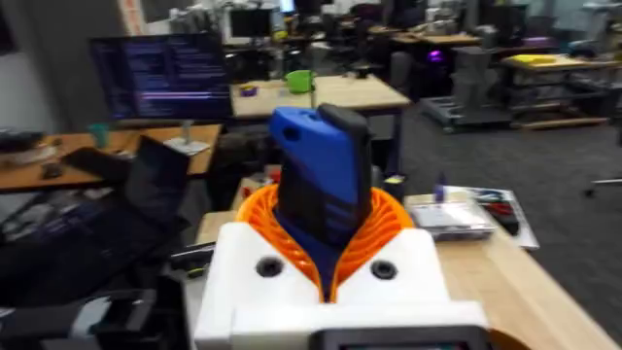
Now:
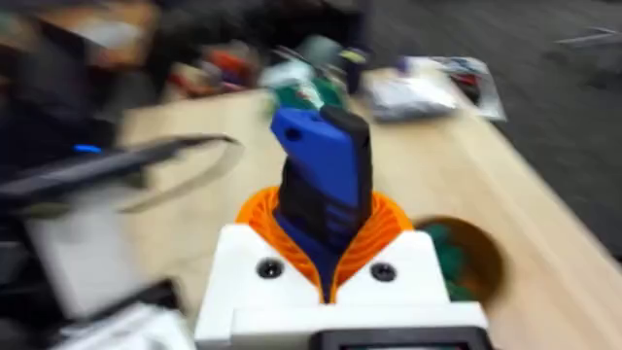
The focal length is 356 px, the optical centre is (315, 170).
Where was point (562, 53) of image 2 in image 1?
[599, 192]
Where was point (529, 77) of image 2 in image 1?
[567, 212]
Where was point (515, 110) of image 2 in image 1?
[557, 244]
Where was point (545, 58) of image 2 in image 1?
[582, 196]
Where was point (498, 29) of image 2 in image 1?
[531, 166]
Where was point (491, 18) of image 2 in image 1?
[523, 156]
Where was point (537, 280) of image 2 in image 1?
out of view
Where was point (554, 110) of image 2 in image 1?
[599, 247]
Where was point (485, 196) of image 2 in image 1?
[524, 317]
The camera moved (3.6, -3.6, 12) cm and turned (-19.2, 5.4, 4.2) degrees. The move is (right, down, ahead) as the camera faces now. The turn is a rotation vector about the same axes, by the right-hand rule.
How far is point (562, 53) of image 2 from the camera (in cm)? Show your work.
In image 1: (599, 192)
Lens distortion: small
Without the rotation = (599, 192) rotated by (19.2, -5.4, -4.2) degrees = (555, 53)
Disparity in x = 555 - 562 = -7 px, too small to triangulate
Depth by eye: about 255.1 cm
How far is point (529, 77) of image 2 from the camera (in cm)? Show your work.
In image 1: (567, 212)
Lens distortion: small
Without the rotation = (567, 212) rotated by (19.2, -5.4, -4.2) degrees = (523, 75)
Disparity in x = 523 - 529 = -6 px, too small to triangulate
Depth by eye: about 234.6 cm
